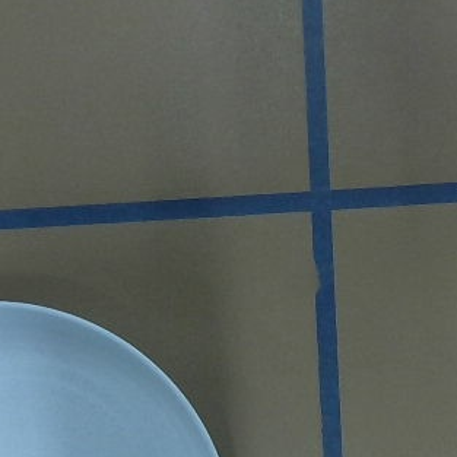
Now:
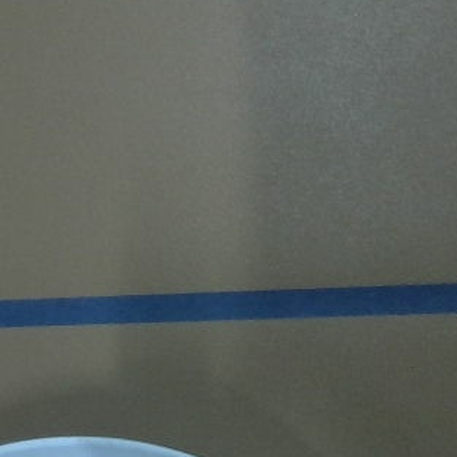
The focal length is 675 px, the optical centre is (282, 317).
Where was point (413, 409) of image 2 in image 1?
[208, 279]
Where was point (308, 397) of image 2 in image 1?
[140, 274]
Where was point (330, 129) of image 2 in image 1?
[149, 89]
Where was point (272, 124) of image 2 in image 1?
[108, 86]
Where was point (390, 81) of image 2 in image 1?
[189, 55]
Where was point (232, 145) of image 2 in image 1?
[82, 101]
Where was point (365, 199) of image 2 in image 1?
[174, 139]
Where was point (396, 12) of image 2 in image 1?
[192, 4]
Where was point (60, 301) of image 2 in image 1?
out of view
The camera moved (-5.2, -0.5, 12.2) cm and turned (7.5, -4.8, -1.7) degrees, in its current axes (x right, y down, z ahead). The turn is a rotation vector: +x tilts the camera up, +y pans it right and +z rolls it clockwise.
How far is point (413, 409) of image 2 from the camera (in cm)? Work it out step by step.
Match in image 1: (208, 279)
Lens distortion: small
With the camera's turn undone = (208, 279) rotated by (-7.5, 4.8, 1.7) degrees = (265, 366)
Parallax in x = 265 − 413 = -148 px
Pixels from centre = 265 − 282 = -17 px
Depth = (focal length × move right − pixels from centre × move ahead) / parallax = (675 × (-5.2) − (-17) × 12.2) / (-148) = (-3510 − (-207.4)) / (-148) = -3302.6 / (-148) = 22.3 cm
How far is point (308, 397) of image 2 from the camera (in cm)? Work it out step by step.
Match in image 1: (140, 274)
Lens distortion: small
With the camera's turn undone = (140, 274) rotated by (-7.5, 4.8, 1.7) degrees = (198, 359)
Parallax in x = 198 − 308 = -110 px
Pixels from centre = 198 − 282 = -84 px
Depth = (focal length × move right − pixels from centre × move ahead) / parallax = (675 × (-5.2) − (-84) × 12.2) / (-110) = (-3510 − (-1024.8)) / (-110) = -2485.2 / (-110) = 22.6 cm
